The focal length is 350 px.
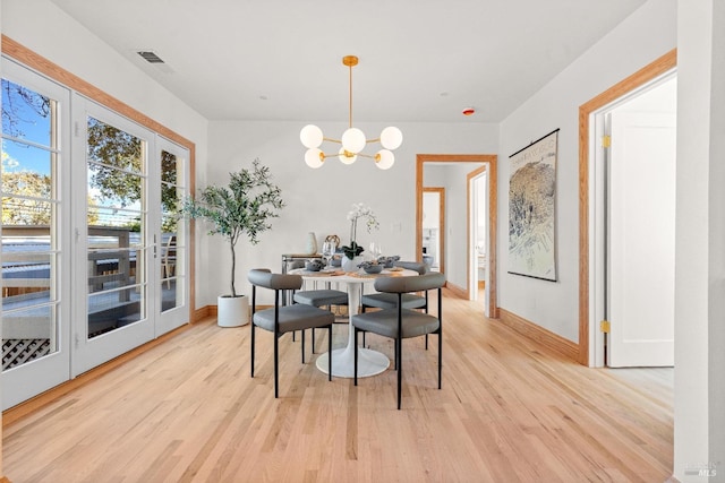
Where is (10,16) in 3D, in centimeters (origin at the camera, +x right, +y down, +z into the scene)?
(-209, -134, 206)

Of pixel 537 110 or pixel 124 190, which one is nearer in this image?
pixel 124 190

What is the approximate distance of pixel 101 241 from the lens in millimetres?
2830

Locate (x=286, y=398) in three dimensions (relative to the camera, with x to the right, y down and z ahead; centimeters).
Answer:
(-51, 104, 229)

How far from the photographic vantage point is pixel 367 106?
411 centimetres

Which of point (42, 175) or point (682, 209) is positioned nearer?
point (682, 209)

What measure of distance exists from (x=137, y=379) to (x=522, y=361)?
3.13m

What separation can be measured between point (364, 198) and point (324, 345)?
2147 mm

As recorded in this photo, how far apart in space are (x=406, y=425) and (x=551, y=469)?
2.38 ft

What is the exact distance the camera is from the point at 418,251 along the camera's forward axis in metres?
4.74

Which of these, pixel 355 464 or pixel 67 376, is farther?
pixel 67 376

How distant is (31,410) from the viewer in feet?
6.95

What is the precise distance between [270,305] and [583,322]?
3.68 metres

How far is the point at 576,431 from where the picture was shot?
192 cm

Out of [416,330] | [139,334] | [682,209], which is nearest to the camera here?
[682,209]

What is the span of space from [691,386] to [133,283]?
3916 mm

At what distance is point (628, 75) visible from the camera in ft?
8.11

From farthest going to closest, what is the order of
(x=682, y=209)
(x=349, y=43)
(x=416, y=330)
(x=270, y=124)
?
(x=270, y=124) → (x=349, y=43) → (x=416, y=330) → (x=682, y=209)

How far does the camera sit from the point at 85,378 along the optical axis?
2570 mm

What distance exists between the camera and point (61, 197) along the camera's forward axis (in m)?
2.42

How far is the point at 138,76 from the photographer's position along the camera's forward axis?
325cm

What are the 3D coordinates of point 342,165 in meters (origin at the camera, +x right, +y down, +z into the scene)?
(-0.27, -1.04, 4.75)

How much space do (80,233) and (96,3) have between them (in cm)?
160
